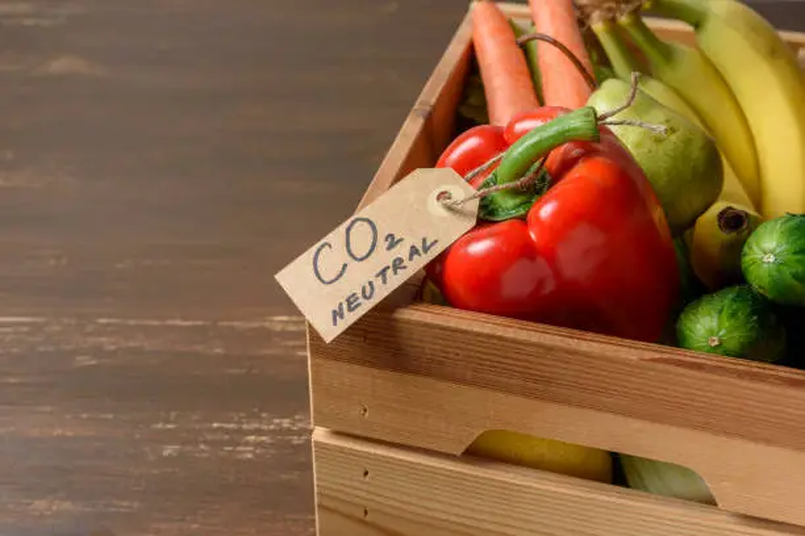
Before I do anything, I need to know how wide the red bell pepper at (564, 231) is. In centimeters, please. 8.6 cm
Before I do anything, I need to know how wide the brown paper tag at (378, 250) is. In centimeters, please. 3.3 cm
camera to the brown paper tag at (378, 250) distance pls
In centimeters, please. 56.8 cm
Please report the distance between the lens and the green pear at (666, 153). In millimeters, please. 617 mm
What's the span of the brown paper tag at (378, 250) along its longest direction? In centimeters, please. 8.2 cm
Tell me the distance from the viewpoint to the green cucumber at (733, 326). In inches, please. 21.7 in
